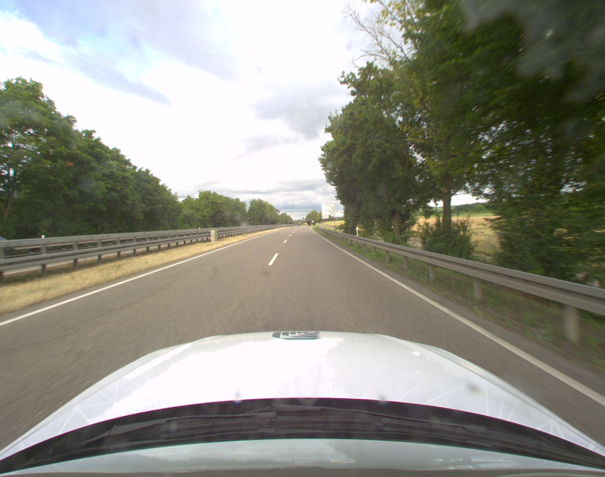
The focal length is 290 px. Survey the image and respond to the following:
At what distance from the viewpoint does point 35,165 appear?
21.4 metres

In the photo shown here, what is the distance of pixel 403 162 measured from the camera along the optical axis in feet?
60.9

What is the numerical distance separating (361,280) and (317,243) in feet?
45.8

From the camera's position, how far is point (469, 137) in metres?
8.35

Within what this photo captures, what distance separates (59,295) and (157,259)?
5823 millimetres

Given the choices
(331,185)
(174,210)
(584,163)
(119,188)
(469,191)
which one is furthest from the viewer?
(174,210)

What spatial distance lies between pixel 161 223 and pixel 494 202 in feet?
145

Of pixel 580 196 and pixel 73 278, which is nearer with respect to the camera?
pixel 580 196

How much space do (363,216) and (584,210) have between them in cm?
2229

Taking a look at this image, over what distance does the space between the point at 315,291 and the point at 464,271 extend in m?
3.21

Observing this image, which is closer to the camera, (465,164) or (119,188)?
(465,164)

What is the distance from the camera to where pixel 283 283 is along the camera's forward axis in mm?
7497

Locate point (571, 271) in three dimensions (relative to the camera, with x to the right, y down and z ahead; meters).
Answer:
(5.92, 0.69, 6.73)

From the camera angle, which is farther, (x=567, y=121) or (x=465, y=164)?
(x=465, y=164)

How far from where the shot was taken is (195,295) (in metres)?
6.22

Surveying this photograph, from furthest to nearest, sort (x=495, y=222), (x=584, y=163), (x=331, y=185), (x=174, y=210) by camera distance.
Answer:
(x=174, y=210)
(x=331, y=185)
(x=495, y=222)
(x=584, y=163)

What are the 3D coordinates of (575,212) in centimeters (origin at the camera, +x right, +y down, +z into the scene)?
(579, -56, 638)

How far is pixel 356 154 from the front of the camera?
658 inches

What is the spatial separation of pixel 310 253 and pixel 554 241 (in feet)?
31.2

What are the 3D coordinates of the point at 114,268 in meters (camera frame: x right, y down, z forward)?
(-6.64, 1.03, 10.09)

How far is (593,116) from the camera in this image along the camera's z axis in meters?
6.06

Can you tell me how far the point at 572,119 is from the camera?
18.4 ft

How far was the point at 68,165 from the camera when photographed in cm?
2044
